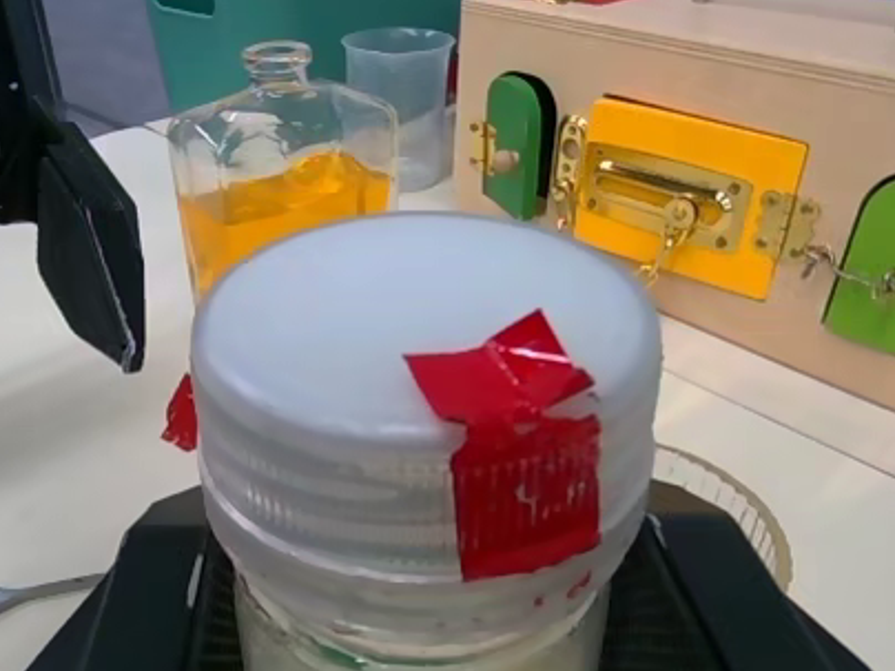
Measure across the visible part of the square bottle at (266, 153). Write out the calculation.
Physical size ~ 10.0 cm
Edge pixels: (177, 196), (377, 101)
Size in pixels = sqrt((377 - 177)**2 + (196 - 101)**2) = 221 px
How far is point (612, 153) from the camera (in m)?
0.421
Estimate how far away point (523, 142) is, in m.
0.457
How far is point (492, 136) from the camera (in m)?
0.479
